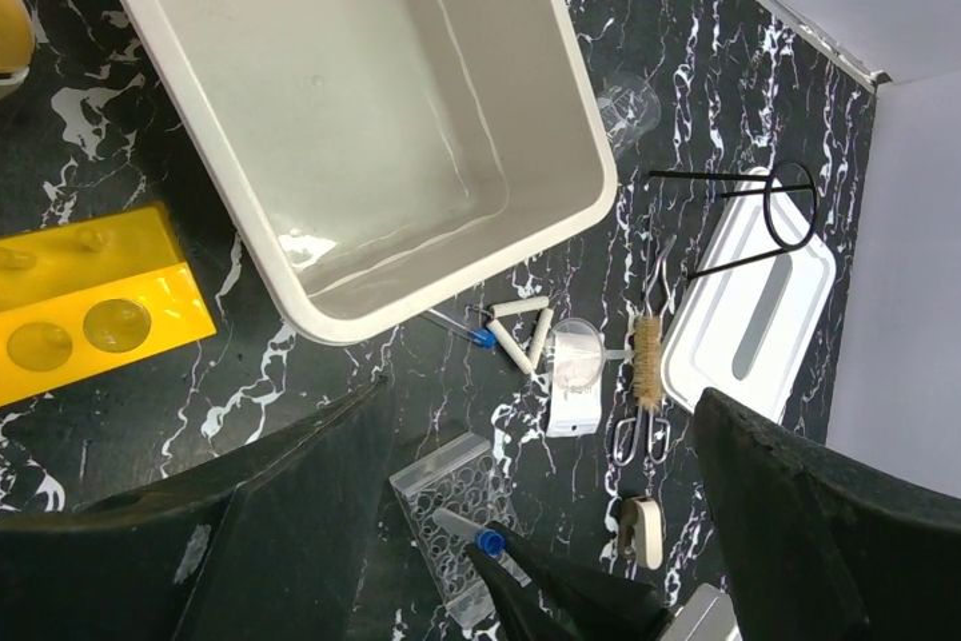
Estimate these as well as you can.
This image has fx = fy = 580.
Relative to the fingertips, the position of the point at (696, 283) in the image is higher.
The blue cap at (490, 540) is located 23 centimetres from the end effector's fingertips.
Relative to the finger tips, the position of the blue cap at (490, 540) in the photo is lower.
